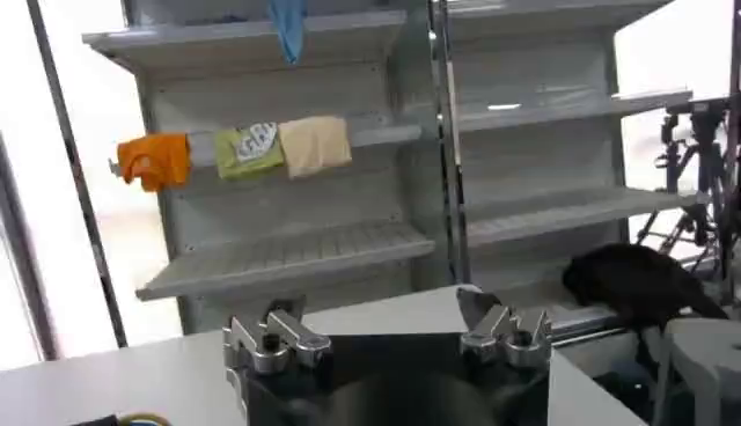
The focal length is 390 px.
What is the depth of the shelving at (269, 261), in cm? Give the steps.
True span ≈ 87.4 cm
Opposite edges: (154, 279), (426, 238)
Apparent span = √((426 − 154)² + (279 − 238)²) = 275 px
Distance from the camera = focal length × true span / apparent span = 390 × 87.4 / 275 = 123.9 cm
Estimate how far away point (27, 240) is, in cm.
161.5
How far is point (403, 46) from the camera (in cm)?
126.5
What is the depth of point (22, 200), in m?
1.59
